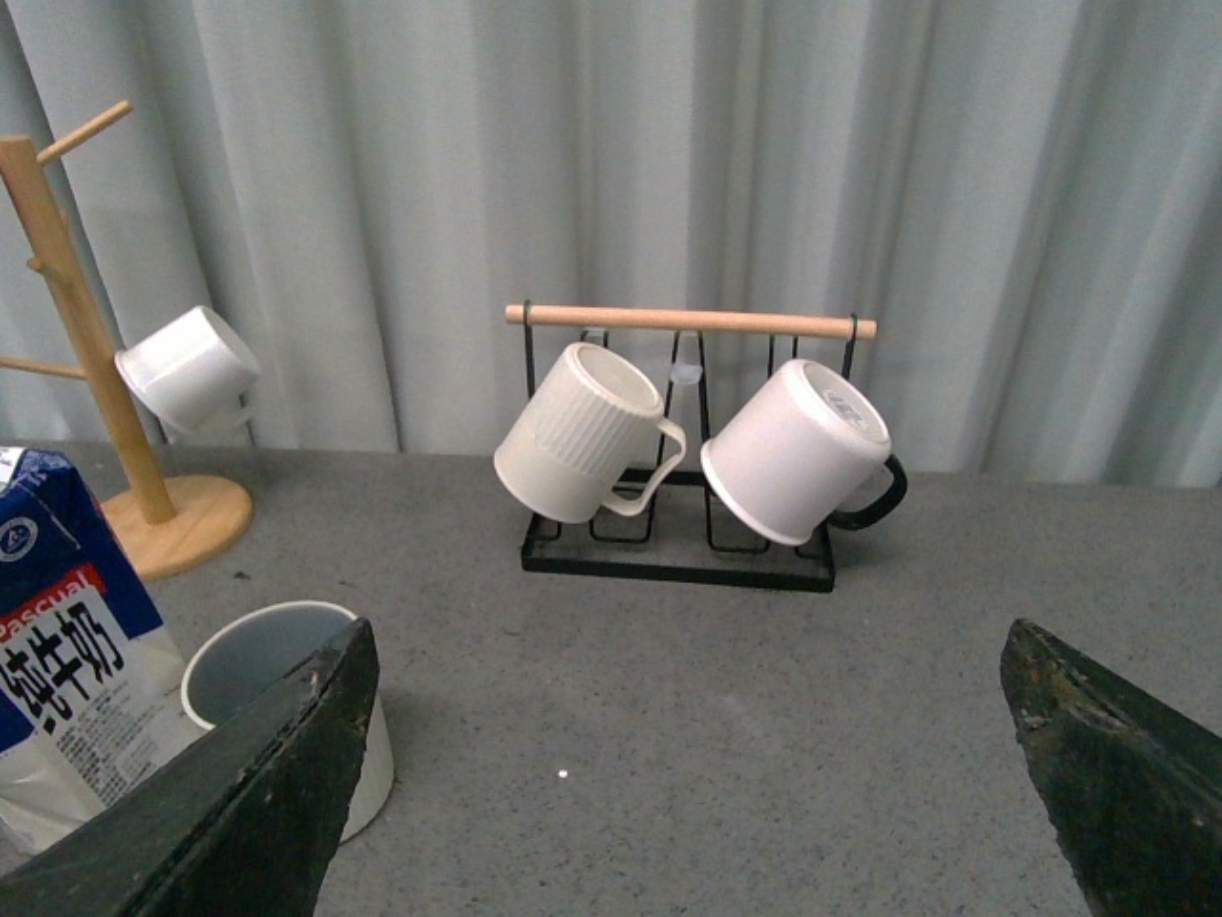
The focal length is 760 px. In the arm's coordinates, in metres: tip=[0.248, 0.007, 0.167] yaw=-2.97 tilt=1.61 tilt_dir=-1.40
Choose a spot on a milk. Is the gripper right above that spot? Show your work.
Milk: at (77, 669)
Spot straight below the gripper: below the image
Gap right in the image ≈ -0.220 m
Gap up in the image ≈ 0.145 m
Image right, in the arm's axes = (cos(yaw), sin(yaw)) = (cos(-2.97), sin(-2.97)) = (-0.985, -0.171)
Image up, in the arm's axes = (-sin(yaw), cos(yaw)) = (0.171, -0.985)
Move = gap right * image right + gap up * image up = -0.220 * (-0.985, -0.171) + 0.145 * (0.171, -0.985) = (0.241, -0.105) m
Goal = tip + move = (0.248, 0.007) + (0.241, -0.105) = (0.489, -0.098) m
Distance to move = sqrt(0.241^2 + (-0.105)^2) = 0.263 m
Lined up (within 0.02 m)? 0.263 >= 0.02, so no
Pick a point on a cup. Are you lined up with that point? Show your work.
Cup: at (239, 660)
Spot straight below the gripper: below the image
Gap right in the image ≈ -0.193 m
Gap up in the image ≈ 0.203 m
Image right, in the arm's axes = (cos(yaw), sin(yaw)) = (cos(-2.97), sin(-2.97)) = (-0.985, -0.171)
Image up, in the arm's axes = (-sin(yaw), cos(yaw)) = (0.171, -0.985)
Move = gap right * image right + gap up * image up = -0.193 * (-0.985, -0.171) + 0.203 * (0.171, -0.985) = (0.225, -0.167) m
Goal = tip + move = (0.248, 0.007) + (0.225, -0.167) = (0.473, -0.160) m
Distance to move = sqrt(0.225^2 + (-0.167)^2) = 0.280 m
Lined up (within 0.02 m)? 0.280 >= 0.02, so no
